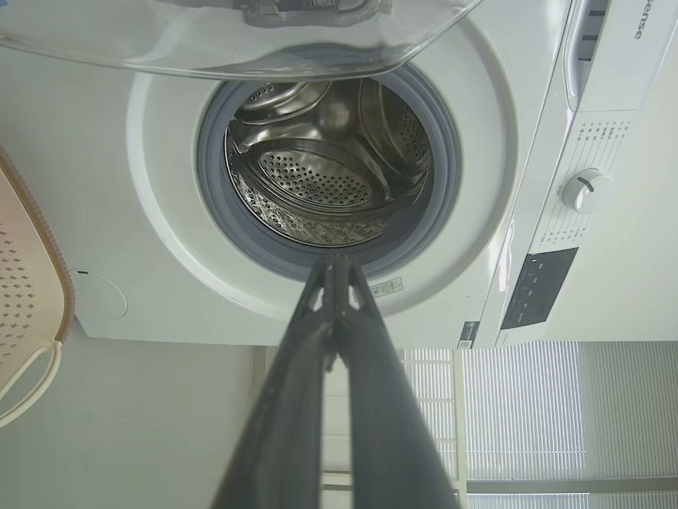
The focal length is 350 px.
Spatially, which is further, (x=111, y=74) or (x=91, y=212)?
(x=91, y=212)

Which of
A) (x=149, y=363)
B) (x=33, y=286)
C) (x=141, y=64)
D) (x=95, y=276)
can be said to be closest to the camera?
(x=141, y=64)

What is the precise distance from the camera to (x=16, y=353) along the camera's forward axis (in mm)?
413

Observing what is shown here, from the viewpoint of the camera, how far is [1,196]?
380 millimetres

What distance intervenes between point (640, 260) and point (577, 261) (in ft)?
0.383

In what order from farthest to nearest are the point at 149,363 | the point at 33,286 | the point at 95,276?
the point at 149,363 → the point at 95,276 → the point at 33,286

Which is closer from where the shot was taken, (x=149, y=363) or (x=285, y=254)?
(x=285, y=254)

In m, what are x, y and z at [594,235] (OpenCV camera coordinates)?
(0.379, -0.029, 0.502)

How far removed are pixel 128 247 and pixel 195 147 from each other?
19.7 cm

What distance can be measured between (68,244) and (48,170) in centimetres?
12.3

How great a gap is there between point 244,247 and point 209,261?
0.063 meters

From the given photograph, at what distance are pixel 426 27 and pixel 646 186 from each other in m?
0.380

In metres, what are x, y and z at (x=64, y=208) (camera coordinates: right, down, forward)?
(-0.391, -0.066, 0.484)

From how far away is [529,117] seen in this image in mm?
392

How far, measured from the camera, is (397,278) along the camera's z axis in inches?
21.60

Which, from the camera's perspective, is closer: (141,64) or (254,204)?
(141,64)

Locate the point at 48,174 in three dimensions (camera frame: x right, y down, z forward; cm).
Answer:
(-39.3, -10.8, 45.6)

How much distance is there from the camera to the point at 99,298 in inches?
23.06

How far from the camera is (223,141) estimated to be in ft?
1.460

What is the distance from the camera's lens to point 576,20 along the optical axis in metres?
0.338

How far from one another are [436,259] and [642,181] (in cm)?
29.8

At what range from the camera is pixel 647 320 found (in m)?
0.621

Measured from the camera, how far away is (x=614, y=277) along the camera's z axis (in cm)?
55.6
